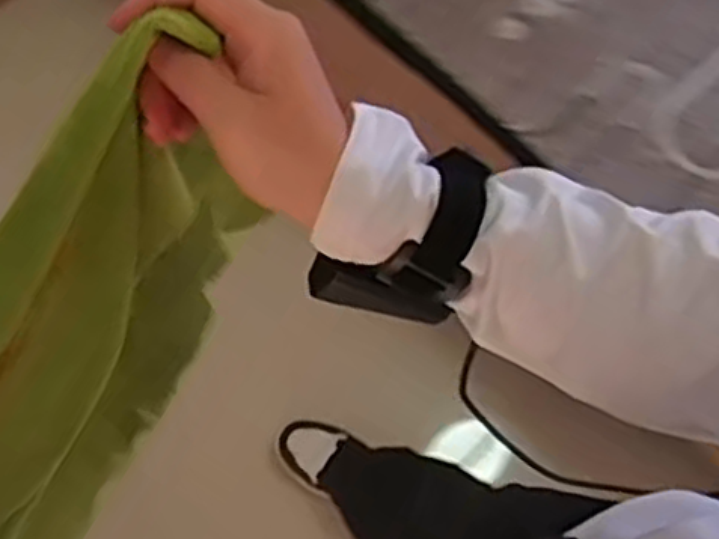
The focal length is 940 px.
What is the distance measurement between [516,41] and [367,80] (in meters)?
0.19

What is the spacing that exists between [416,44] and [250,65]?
85.5 centimetres

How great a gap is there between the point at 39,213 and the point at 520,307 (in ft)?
0.70

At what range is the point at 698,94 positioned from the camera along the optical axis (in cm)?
120.4

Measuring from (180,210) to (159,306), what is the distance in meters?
0.07

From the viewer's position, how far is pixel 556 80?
121.1cm

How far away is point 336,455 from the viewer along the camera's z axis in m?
1.34

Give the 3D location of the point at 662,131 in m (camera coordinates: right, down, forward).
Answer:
(0.351, -0.163, 1.180)

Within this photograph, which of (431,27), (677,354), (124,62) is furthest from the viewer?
(431,27)

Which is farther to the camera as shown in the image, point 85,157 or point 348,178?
point 348,178

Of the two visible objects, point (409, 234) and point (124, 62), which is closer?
point (124, 62)

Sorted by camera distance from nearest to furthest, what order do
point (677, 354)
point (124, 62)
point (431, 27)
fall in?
1. point (124, 62)
2. point (677, 354)
3. point (431, 27)

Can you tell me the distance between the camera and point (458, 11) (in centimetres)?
122.9

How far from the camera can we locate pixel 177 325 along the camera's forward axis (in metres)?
0.53

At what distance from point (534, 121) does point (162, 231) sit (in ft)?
2.59

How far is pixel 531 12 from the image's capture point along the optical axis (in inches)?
48.70

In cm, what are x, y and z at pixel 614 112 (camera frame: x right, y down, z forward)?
(30.0, -19.0, 119.8)

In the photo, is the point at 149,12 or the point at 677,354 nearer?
the point at 149,12

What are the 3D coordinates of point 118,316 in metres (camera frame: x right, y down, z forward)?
(-0.120, 0.023, 0.452)

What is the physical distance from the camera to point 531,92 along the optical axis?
3.950 feet

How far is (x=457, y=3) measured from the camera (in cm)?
123.2

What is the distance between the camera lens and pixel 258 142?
0.40m

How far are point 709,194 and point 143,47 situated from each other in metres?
0.93
